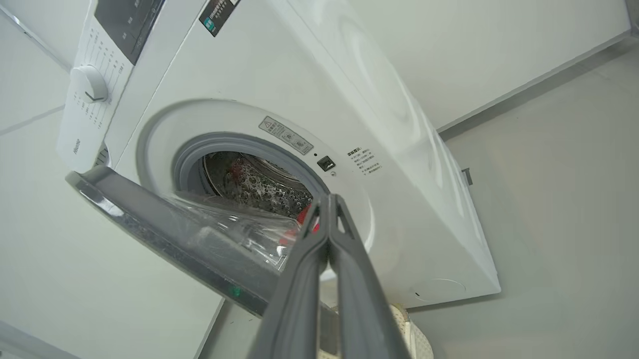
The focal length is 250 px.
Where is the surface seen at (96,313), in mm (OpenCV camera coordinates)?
(-854, 450, 910)

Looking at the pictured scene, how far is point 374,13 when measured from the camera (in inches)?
28.30

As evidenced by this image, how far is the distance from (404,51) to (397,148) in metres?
0.61

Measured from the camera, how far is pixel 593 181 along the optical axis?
52.9 centimetres

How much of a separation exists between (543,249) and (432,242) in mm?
298

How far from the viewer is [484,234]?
24.63 inches

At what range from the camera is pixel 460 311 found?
0.54 meters

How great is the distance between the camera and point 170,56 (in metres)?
0.30

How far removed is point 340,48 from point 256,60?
111 mm

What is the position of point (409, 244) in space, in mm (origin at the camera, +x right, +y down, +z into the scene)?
(160, 86, 439)

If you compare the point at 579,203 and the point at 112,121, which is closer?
the point at 112,121

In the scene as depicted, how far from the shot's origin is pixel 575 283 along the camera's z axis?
17.14 inches

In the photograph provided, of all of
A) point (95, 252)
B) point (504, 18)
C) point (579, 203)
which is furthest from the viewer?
point (95, 252)

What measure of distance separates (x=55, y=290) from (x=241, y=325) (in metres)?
0.69

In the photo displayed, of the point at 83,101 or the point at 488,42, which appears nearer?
the point at 83,101

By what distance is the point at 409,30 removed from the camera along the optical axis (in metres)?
0.73

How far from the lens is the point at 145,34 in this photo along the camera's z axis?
29.7 centimetres
